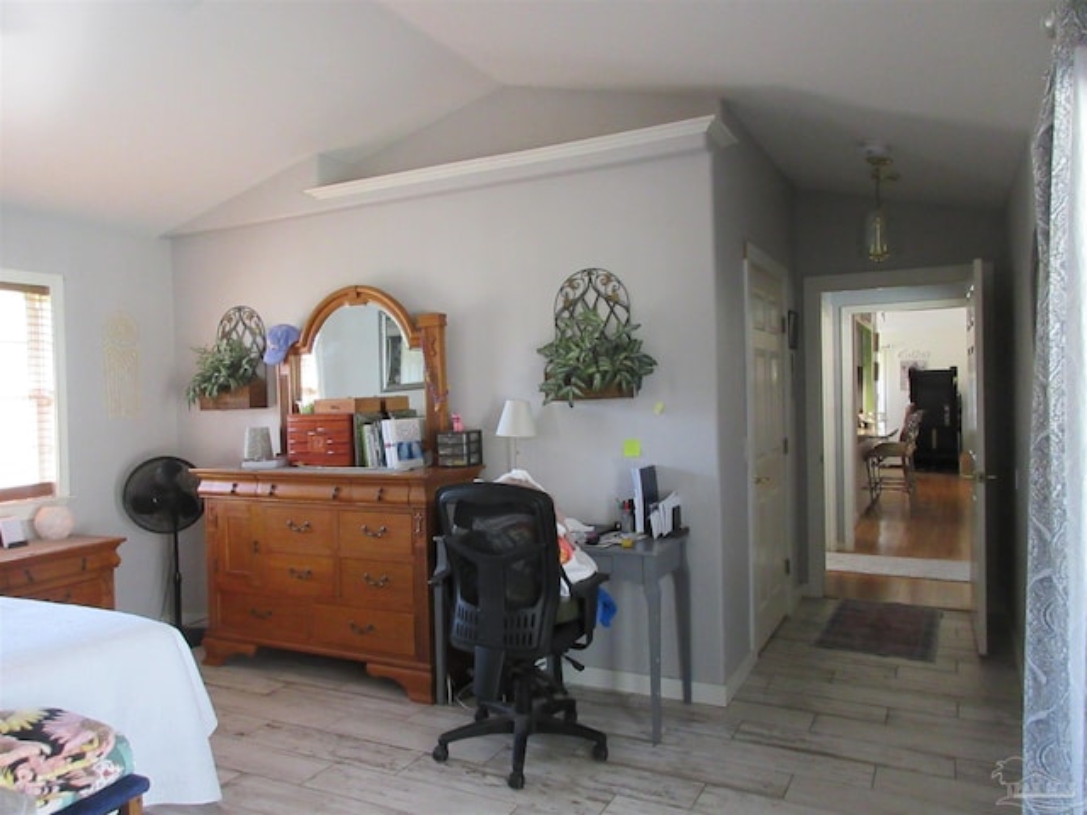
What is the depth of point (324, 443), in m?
4.070
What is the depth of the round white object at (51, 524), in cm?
389.1
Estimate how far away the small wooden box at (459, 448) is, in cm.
378.7
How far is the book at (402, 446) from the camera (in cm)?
383.4
